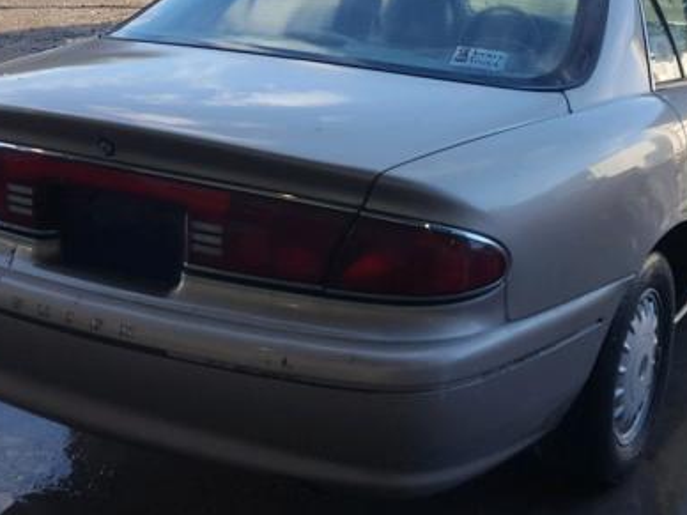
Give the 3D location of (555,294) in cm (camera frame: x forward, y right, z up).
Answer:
(256, 50, -9)

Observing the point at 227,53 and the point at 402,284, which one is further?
the point at 227,53

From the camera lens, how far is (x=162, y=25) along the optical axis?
348cm

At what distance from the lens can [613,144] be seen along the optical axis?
2.83 metres

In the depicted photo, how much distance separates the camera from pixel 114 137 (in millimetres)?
2500

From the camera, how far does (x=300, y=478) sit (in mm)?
2429

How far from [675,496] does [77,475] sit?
174 centimetres

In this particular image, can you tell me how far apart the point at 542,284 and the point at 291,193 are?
62cm

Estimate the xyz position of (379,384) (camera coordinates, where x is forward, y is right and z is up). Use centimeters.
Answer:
(227, 8, -26)

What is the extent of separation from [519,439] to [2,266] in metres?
1.29

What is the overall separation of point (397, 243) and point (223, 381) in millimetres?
476

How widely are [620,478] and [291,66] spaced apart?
4.98 feet

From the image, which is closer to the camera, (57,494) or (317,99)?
(317,99)

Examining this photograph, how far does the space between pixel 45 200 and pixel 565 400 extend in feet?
4.43

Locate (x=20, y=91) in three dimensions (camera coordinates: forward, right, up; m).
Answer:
(2.79, -0.81, 0.42)

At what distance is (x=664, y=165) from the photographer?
305 centimetres

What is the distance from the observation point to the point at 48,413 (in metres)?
2.69

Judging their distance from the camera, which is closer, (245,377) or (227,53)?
(245,377)

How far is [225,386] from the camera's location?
7.82 feet

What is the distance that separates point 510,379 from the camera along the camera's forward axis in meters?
2.43

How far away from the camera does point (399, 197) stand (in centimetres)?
229
